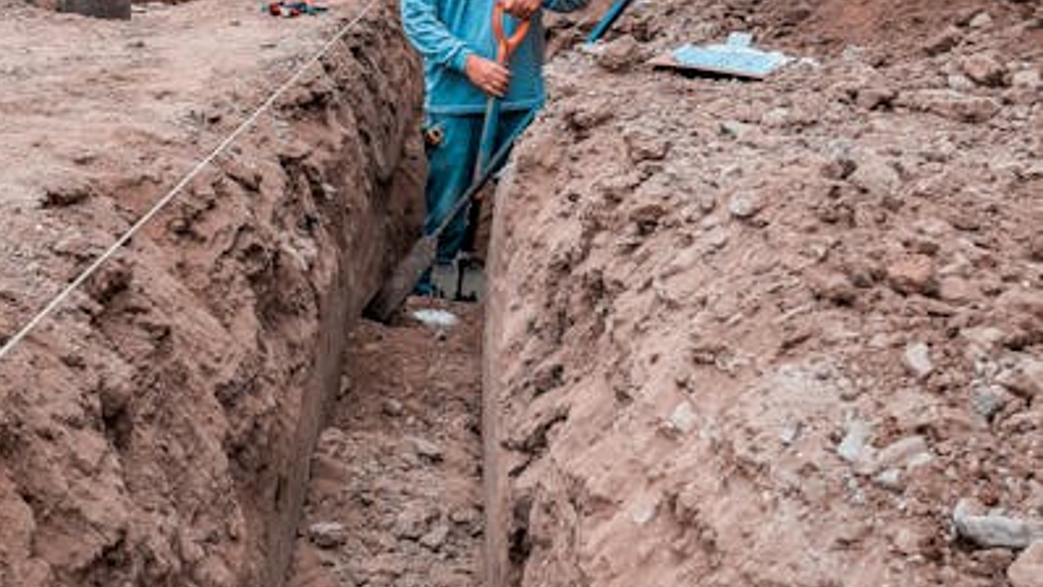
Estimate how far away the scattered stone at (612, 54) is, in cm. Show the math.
Edge pixels: (584, 55), (638, 43)
Physical size ≈ 24.8 cm
Size in pixels = √((638 − 584)² + (55 − 43)²) = 55 px
Focal length ≈ 1310 px
Depth = focal length × physical size / size in pixels = 1310 × 24.8 / 55 = 590.7 cm
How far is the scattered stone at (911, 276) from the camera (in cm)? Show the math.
Edge pixels: (885, 274), (937, 274)
Physical size ≈ 9.8 cm
Size in pixels = 937 − 885 = 52 px
Depth = focal length × physical size / size in pixels = 1310 × 9.8 / 52 = 246.9 cm
